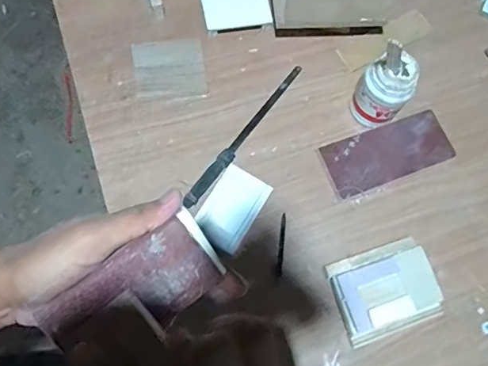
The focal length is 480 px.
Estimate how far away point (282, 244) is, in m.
0.721
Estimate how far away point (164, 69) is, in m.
0.793
